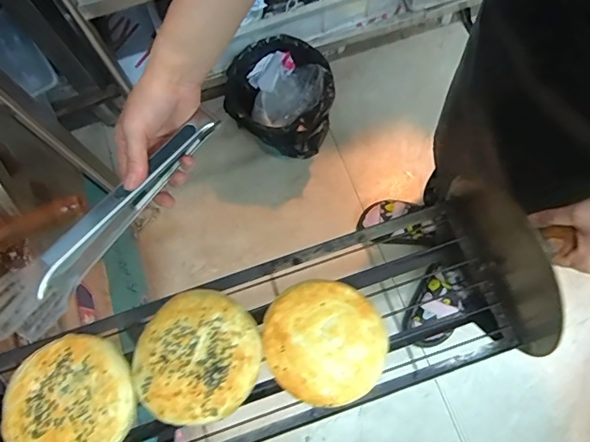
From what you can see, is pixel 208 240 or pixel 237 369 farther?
pixel 208 240

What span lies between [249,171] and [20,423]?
0.869m

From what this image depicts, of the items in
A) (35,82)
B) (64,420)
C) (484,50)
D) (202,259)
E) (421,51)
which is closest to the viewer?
(64,420)

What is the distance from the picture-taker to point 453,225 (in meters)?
0.486

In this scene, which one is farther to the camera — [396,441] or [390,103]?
[390,103]

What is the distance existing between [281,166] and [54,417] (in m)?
0.893

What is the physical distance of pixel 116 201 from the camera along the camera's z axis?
42.1 centimetres

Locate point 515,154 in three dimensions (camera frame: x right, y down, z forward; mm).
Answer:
(287, -87, 597)

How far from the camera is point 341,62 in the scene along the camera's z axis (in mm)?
1276

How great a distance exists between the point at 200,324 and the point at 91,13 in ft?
2.292

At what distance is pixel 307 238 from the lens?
1160 mm

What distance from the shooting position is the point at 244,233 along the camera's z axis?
1.154 m

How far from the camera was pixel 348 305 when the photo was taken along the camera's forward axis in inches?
16.94

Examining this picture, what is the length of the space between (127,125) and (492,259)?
0.366 meters

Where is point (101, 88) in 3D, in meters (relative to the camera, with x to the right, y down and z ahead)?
(-0.447, -0.305, 1.053)

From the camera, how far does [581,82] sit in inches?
19.65

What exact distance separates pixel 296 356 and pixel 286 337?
1.9 cm

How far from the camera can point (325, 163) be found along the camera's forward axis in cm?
120.2

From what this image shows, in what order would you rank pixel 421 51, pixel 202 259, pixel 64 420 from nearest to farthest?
pixel 64 420, pixel 202 259, pixel 421 51

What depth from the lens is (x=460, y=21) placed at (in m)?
1.285

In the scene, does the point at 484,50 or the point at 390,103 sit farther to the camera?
the point at 390,103

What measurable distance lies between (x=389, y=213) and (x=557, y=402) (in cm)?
55.6

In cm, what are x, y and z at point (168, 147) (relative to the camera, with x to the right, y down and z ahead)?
(-12.1, -7.0, 43.7)
